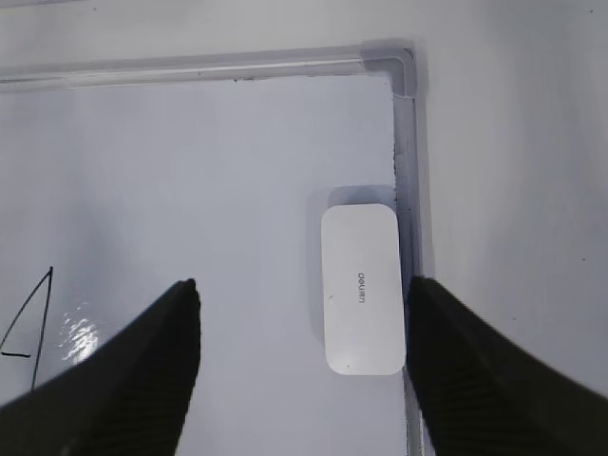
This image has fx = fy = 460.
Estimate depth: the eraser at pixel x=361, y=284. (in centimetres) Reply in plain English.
The distance from the camera to the eraser at pixel x=361, y=284 is 36.0 centimetres.
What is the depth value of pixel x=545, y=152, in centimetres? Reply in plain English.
From the viewpoint of this photo, pixel x=545, y=152 is 39.4 centimetres away.
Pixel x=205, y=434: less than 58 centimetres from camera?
Yes.
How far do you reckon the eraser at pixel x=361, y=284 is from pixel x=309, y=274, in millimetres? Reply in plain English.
From the eraser at pixel x=361, y=284 to pixel x=309, y=274 it is 56 millimetres.
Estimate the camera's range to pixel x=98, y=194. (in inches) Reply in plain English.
In camera coordinates, pixel x=98, y=194 has a depth of 17.1 inches.
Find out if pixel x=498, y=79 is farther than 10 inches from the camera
Yes.
